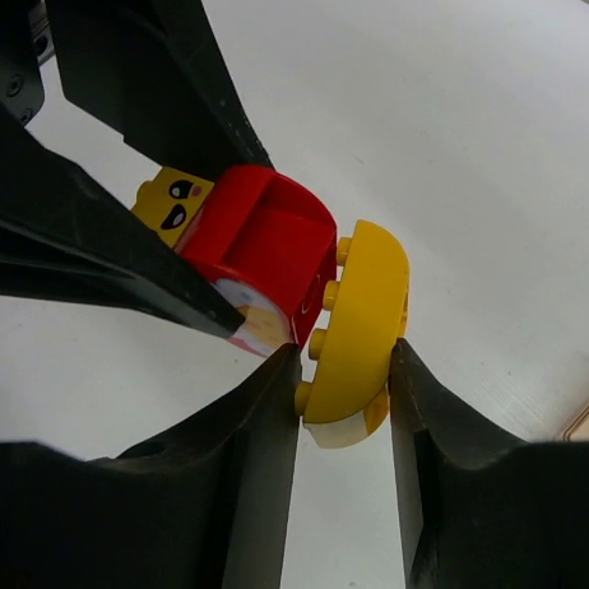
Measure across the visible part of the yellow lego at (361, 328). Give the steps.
Actual span ≈ 6.3 cm
Opposite edges: (329, 446), (388, 233)
Span in pixels = sqrt((388 - 329)^2 + (446 - 233)^2) = 221 px
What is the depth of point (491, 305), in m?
0.408
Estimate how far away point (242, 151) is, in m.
0.135
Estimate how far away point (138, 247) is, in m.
0.110
